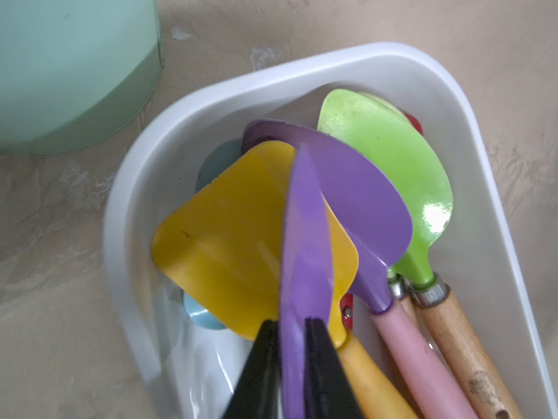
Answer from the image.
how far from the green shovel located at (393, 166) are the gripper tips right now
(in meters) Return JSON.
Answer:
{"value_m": 0.089}
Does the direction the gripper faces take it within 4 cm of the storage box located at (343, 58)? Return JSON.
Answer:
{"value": false}
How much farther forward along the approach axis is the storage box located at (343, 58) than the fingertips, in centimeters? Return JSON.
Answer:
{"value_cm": 7.4}
